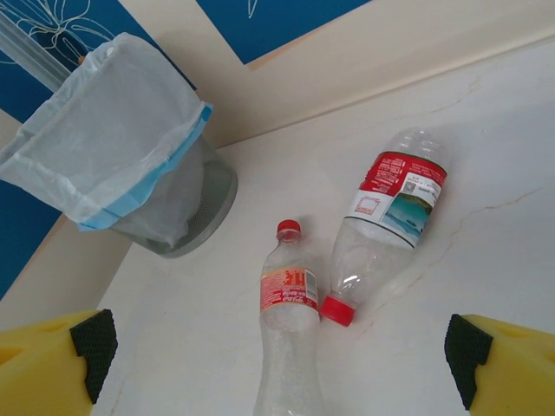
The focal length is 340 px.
Operator: Where, right or left, would the wider bottle @ (x=392, y=204) be in a top-bottom flipped copy of the picture?
Robot: Right
Operator: If you're looking at the slim bottle @ (x=286, y=347) in the image and want to look at the wider bottle @ (x=392, y=204) next, which way do you shift your gaze, right or left?
Robot: Right
Operator: In top-left-origin pixel coordinates, would checking whether the y of the slim bottle @ (x=286, y=347) is below the y of the wider bottle @ (x=392, y=204) numerically return true?
Robot: No
